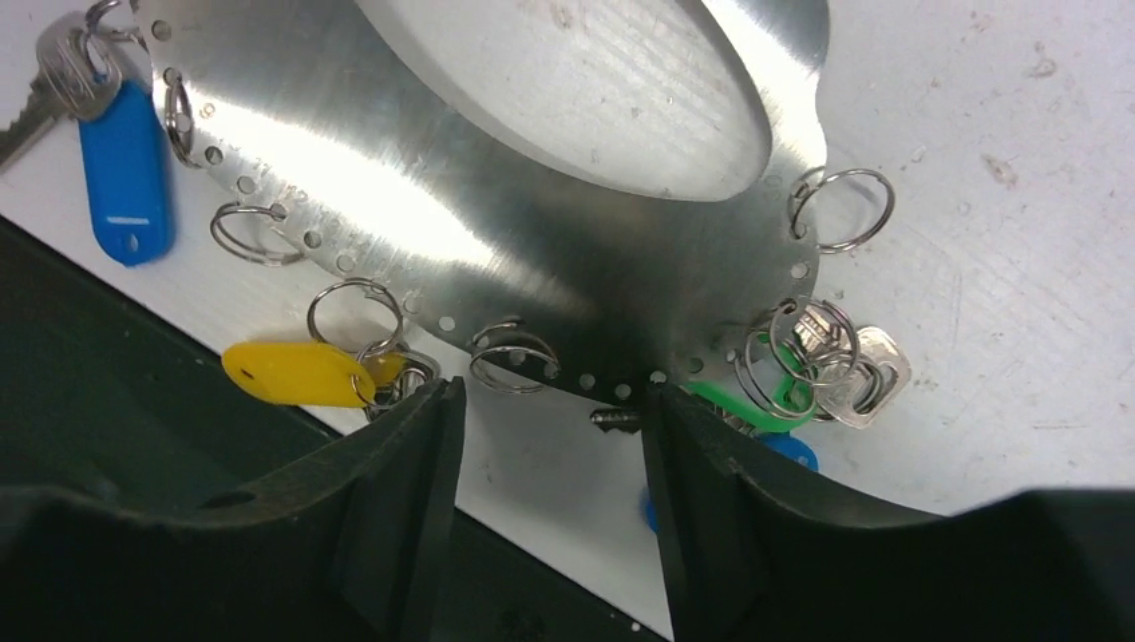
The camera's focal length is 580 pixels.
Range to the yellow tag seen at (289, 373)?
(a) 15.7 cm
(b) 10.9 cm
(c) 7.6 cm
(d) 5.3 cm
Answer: (a) 15.7 cm
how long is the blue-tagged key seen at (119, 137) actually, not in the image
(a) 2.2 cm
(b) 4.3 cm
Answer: (b) 4.3 cm
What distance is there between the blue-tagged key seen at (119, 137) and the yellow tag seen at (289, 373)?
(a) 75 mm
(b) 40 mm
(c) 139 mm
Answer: (a) 75 mm
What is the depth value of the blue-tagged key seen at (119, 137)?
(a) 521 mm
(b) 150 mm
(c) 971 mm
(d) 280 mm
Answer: (b) 150 mm
